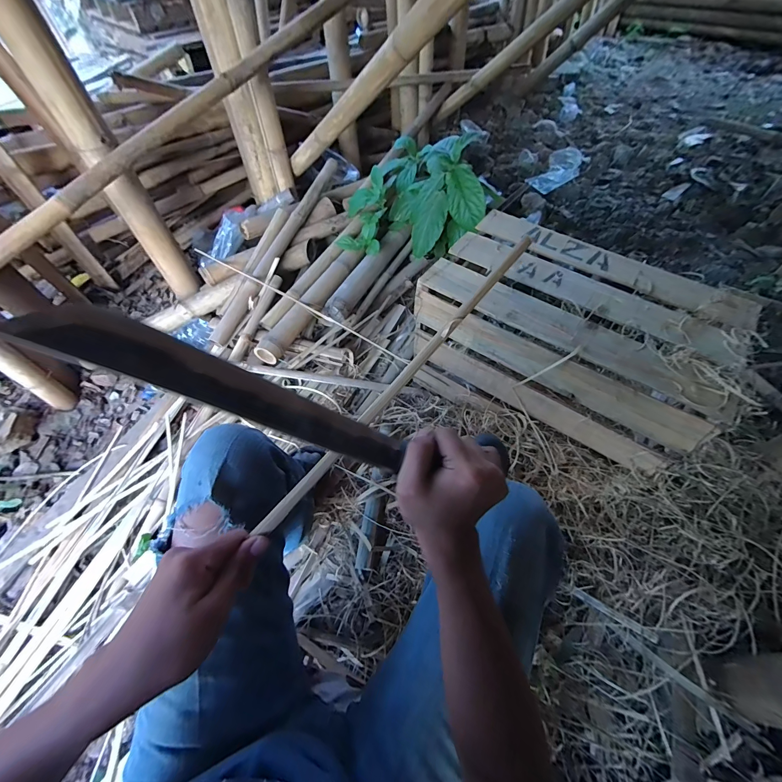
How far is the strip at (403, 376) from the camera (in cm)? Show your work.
Endpoints: (531, 240), (261, 533)
Actual size ≈ 35.5 cm
Size in pixels = √((531 - 261)² + (533 - 240)²) = 398 px
Focal length ≈ 330 px
Depth = focal length × actual size / size in pixels = 330 × 35.5 / 398 = 29.4 cm
